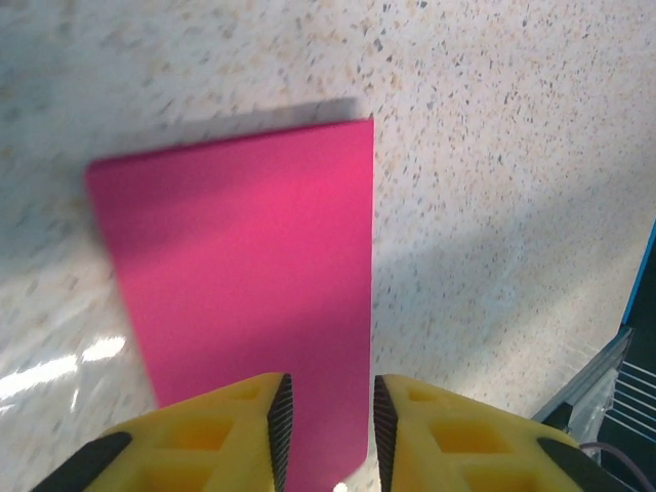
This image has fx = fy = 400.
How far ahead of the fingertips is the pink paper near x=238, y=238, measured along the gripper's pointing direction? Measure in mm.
around 49 millimetres
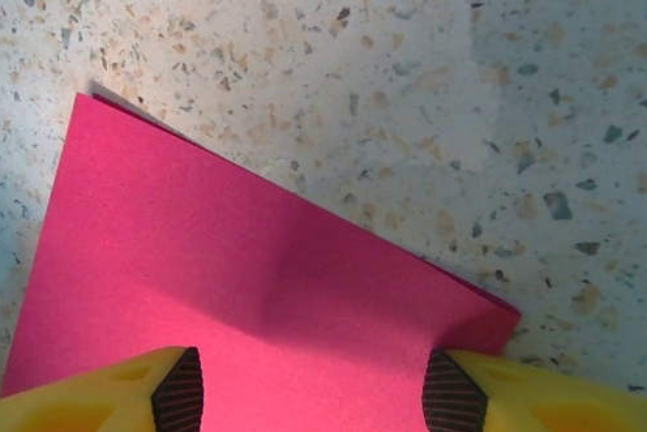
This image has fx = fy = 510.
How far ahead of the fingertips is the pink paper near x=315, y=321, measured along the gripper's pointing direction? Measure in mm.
around 8 millimetres
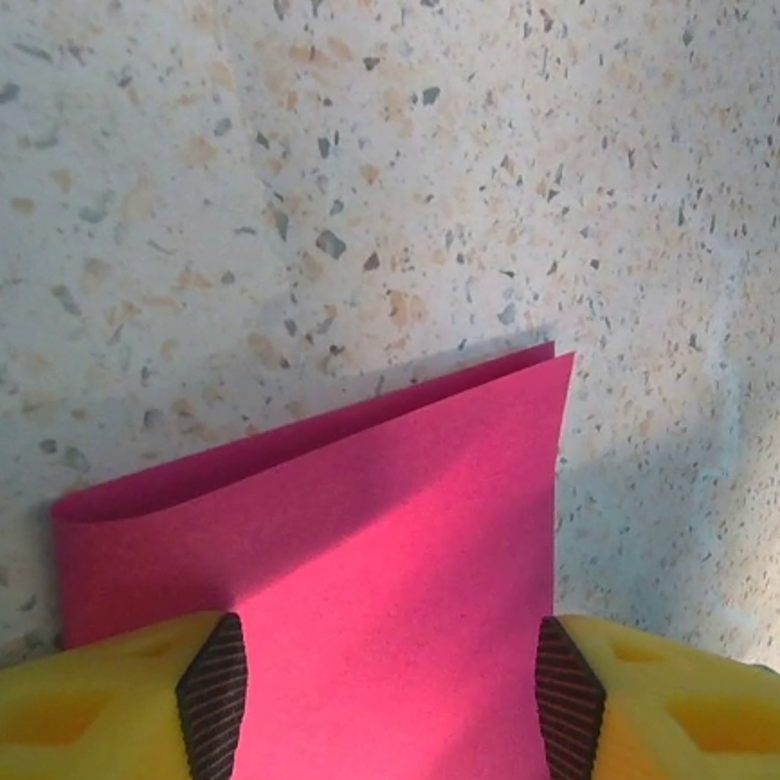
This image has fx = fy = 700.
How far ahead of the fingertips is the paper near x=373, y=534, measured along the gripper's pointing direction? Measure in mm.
around 19 millimetres
